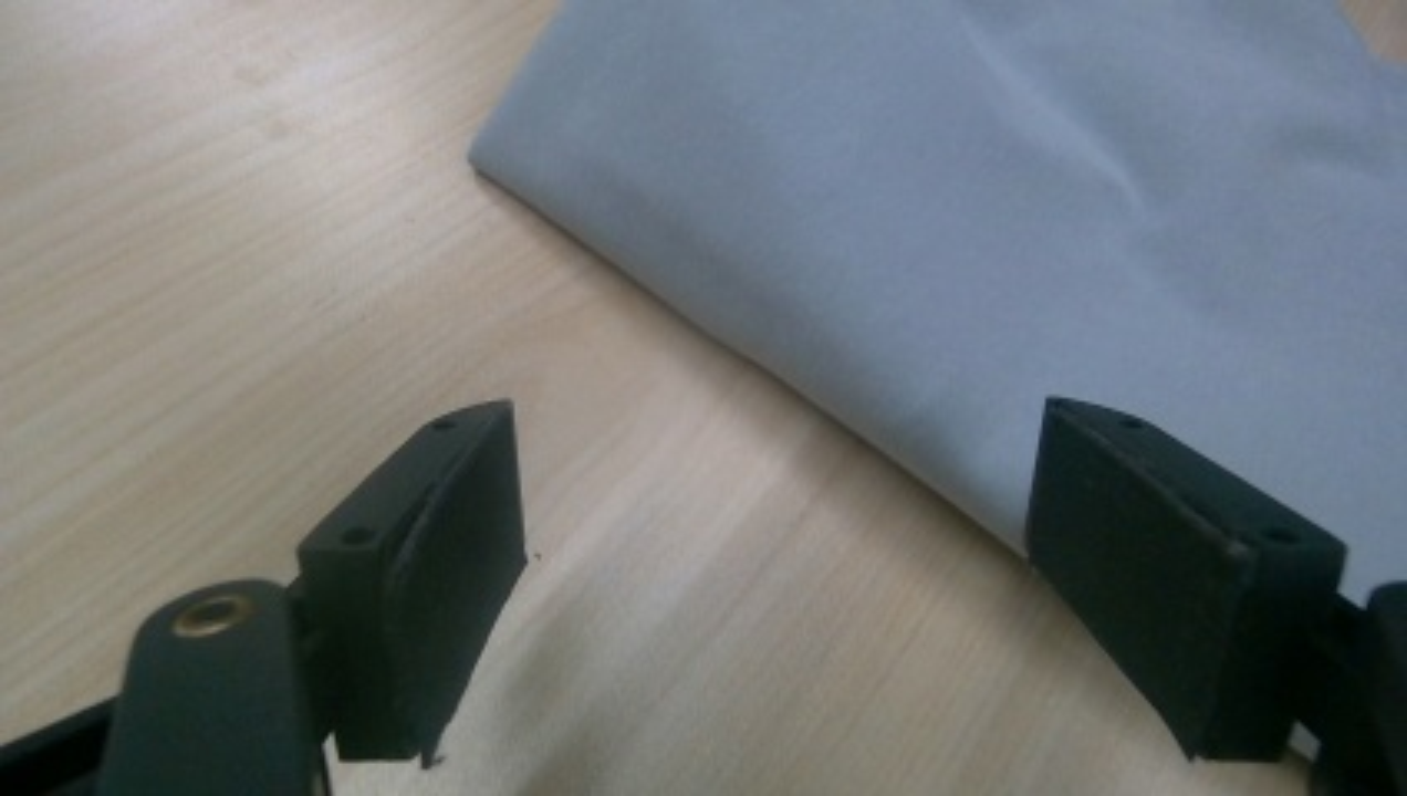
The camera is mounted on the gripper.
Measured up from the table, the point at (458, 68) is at 0 cm.
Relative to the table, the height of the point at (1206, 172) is 2 cm.
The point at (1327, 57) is 3 cm above the table.
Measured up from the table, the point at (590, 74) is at 3 cm.
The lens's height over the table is 13 cm.
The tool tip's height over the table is 3 cm.
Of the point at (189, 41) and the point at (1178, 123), the point at (189, 41) is lower.
